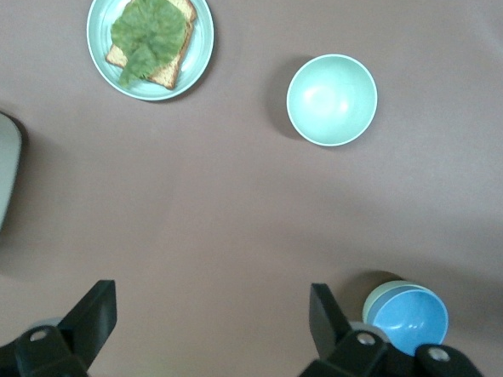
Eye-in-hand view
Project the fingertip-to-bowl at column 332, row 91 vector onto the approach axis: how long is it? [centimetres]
38.2cm
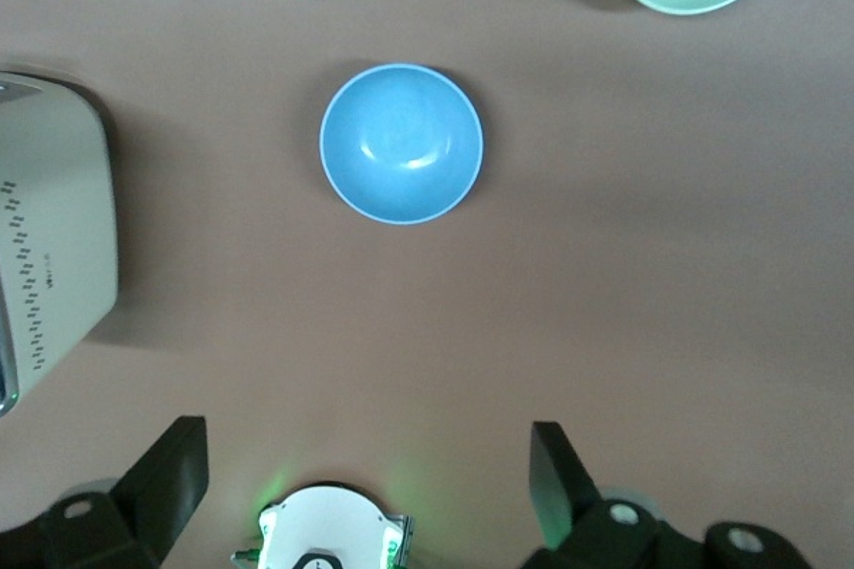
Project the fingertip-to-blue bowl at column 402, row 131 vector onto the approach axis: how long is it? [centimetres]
33.4cm
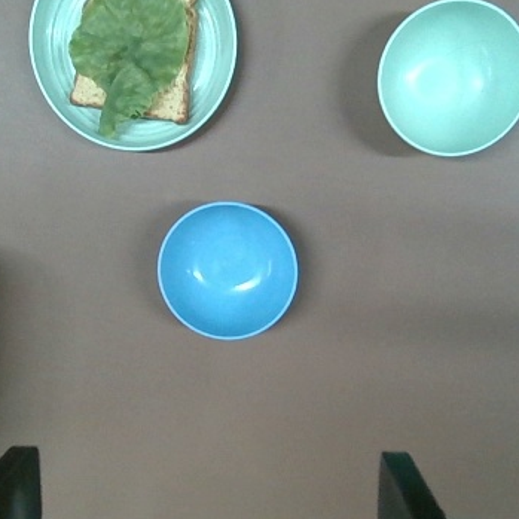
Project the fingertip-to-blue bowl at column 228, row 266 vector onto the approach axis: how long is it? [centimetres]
43.0cm
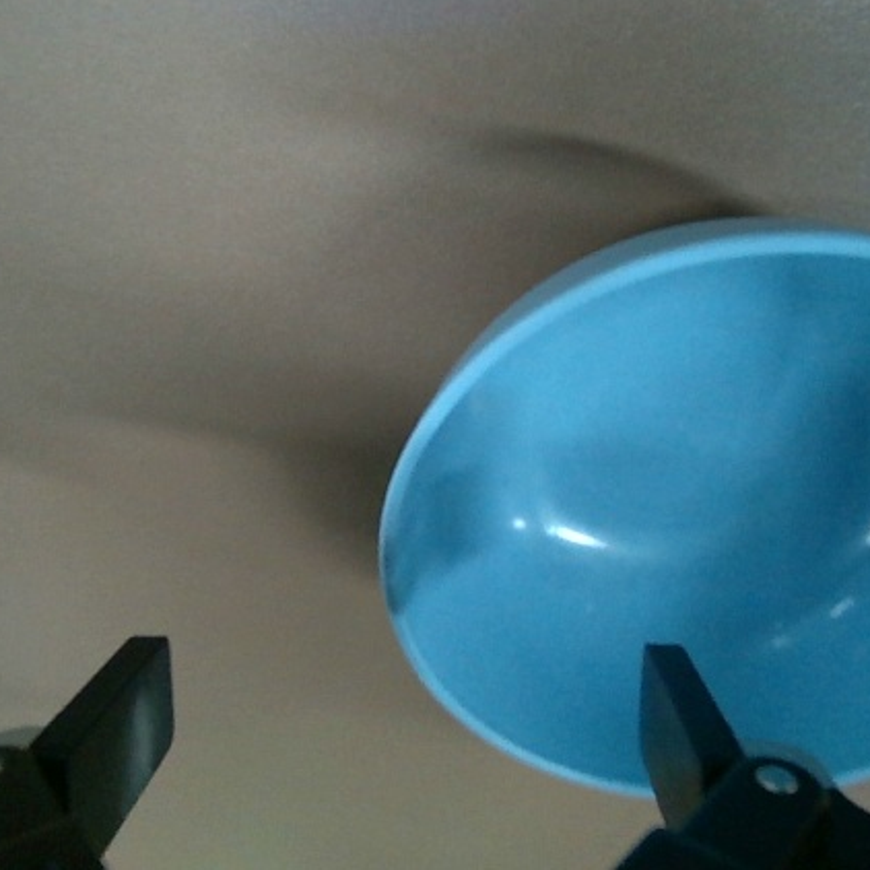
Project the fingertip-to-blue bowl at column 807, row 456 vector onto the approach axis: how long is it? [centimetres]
2.9cm
